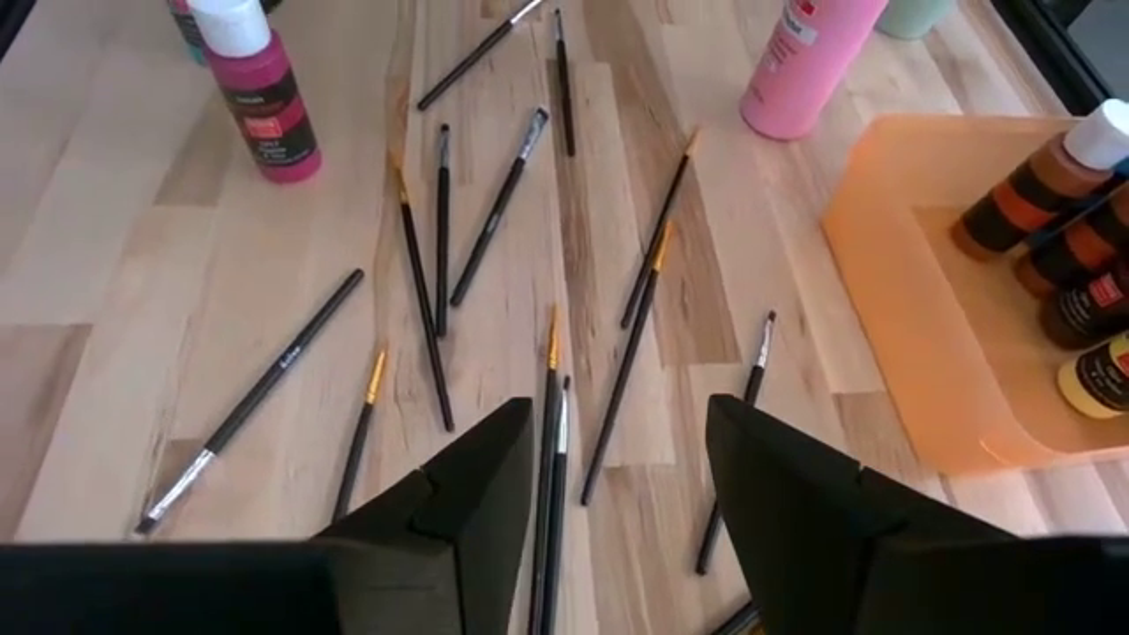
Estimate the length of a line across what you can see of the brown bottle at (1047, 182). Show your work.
Real size ≈ 3.2 cm
Edges: (1029, 158), (1066, 207)
Size in the image = √((1066 − 1029)² + (207 − 158)²) = 61 px
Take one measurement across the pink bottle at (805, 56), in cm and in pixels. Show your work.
Real size ≈ 4.7 cm
Edges: (771, 37), (840, 76)
Size in the image = √((840 − 771)² + (76 − 37)²) = 79 px
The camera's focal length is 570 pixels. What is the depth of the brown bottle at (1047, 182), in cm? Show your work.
Distance from the camera = focal length × real size ÷ size in the image = 570 × 3.2 ÷ 61 = 29.9 cm
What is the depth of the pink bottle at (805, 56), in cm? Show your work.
Distance from the camera = focal length × real size ÷ size in the image = 570 × 4.7 ÷ 79 = 33.9 cm
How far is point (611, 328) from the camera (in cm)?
29.4
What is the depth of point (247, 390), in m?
0.254
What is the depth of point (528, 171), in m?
0.338
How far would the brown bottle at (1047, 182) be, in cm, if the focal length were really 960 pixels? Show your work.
Distance from the camera = focal length × real size ÷ size in the image = 960 × 3.2 ÷ 61 = 50.4 cm
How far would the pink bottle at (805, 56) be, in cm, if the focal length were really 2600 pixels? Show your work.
Distance from the camera = focal length × real size ÷ size in the image = 2600 × 4.7 ÷ 79 = 154.7 cm
